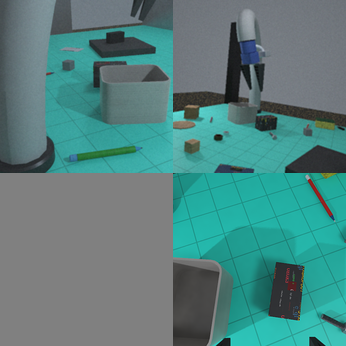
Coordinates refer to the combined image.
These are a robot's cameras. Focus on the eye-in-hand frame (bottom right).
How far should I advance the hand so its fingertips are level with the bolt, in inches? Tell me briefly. Close to 5.6 in.
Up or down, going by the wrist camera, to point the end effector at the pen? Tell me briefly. Up.
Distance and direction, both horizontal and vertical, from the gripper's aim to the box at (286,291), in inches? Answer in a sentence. Jog 1.0 in right and 0.4 in up.
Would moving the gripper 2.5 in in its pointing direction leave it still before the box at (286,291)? Yep
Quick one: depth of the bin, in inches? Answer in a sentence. The depth is 11.2 in.
